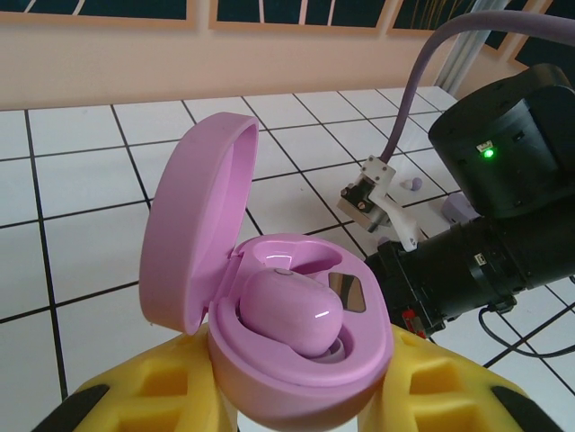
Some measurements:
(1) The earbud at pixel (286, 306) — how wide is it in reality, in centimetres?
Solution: I'd say 1.4 cm.
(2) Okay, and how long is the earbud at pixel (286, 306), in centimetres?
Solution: It measures roughly 2.0 cm.
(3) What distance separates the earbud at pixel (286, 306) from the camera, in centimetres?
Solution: 6.6 cm, roughly.
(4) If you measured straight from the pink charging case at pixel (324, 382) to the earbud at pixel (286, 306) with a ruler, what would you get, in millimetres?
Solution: Approximately 15 mm.
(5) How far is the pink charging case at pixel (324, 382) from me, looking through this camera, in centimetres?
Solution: It's roughly 6.0 cm from the lens.
